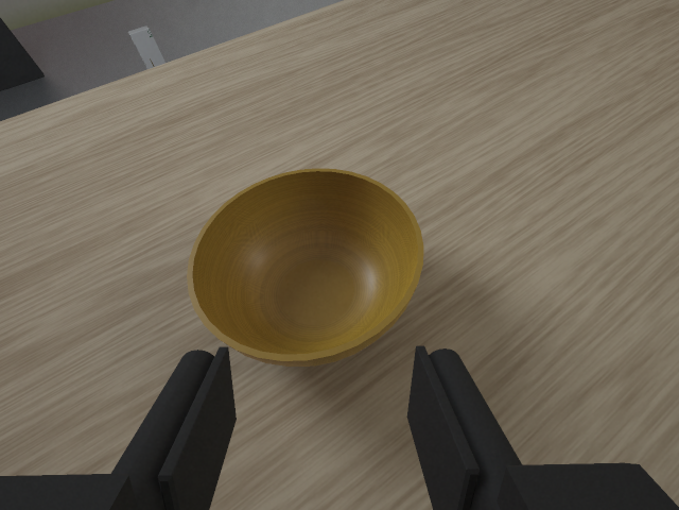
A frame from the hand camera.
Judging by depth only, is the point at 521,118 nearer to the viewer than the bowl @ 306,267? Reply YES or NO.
NO
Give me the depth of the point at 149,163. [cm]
33.0cm
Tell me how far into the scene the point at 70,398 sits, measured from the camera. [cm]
19.8cm
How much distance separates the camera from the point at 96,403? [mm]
196mm
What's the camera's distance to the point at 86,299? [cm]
24.0cm
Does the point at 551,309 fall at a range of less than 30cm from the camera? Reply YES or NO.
YES
